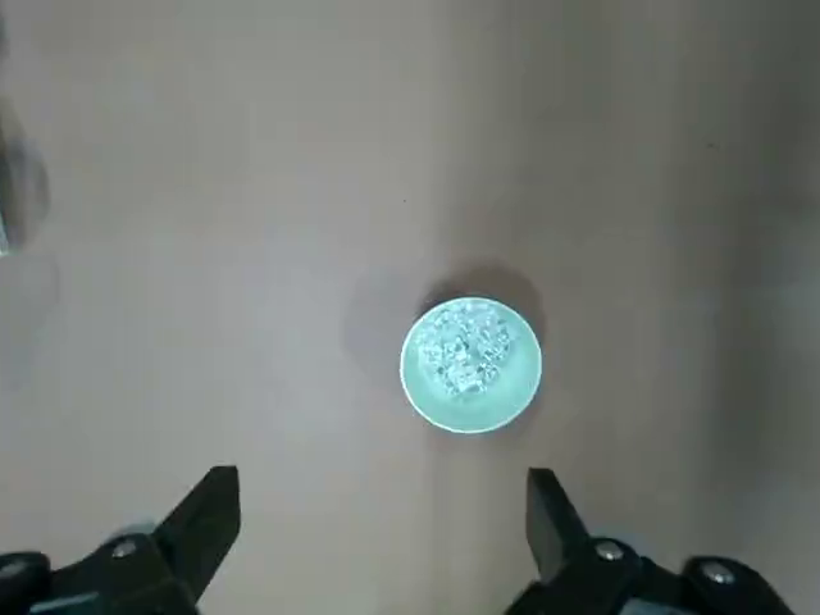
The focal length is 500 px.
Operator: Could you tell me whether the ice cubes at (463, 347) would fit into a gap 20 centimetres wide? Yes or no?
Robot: Yes
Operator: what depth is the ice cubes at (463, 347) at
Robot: 20.0 inches
